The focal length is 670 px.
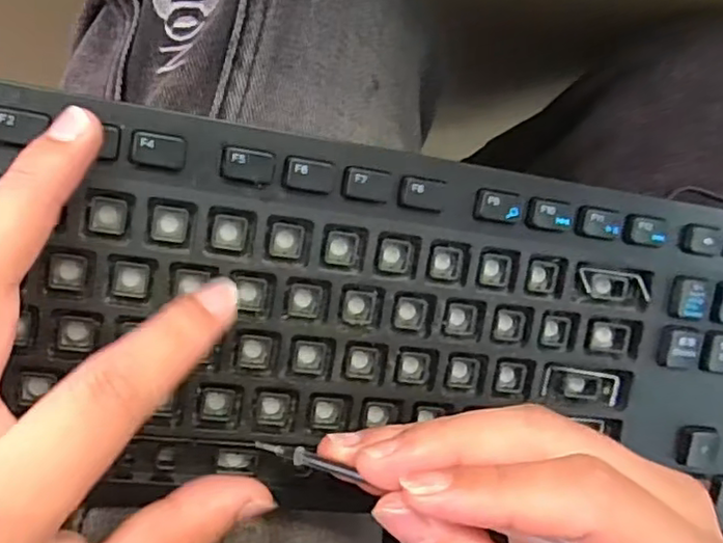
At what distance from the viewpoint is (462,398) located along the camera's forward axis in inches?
9.86

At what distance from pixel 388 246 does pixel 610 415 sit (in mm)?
112

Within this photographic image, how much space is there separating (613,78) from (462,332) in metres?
0.19

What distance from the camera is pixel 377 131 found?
24.4cm

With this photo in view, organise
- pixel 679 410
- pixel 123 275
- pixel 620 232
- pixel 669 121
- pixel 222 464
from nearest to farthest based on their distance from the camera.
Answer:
pixel 123 275 < pixel 222 464 < pixel 620 232 < pixel 679 410 < pixel 669 121

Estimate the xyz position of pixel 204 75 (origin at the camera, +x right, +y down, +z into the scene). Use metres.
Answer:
(-0.053, -0.066, 0.218)

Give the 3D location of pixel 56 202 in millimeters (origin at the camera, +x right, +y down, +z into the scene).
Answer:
(-78, -17, 162)

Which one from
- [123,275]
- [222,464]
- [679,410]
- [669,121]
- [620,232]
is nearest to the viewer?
[123,275]

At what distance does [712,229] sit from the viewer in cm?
26.7

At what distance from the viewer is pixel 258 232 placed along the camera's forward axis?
0.21 meters

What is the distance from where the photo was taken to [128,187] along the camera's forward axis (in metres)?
0.20

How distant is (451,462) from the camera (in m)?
0.19

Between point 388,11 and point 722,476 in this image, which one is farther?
point 722,476

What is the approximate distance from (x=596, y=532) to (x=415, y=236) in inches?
4.03

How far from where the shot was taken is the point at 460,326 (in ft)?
0.80

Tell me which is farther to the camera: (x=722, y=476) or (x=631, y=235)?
(x=722, y=476)

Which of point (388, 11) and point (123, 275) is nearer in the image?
point (123, 275)

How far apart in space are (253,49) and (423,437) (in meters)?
0.14

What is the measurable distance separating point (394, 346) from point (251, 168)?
0.08m

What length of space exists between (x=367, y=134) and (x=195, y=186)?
70 millimetres

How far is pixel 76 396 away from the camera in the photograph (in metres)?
0.15

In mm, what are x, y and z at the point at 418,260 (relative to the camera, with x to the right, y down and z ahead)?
(18, -4, 232)

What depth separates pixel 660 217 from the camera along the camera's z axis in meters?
0.26
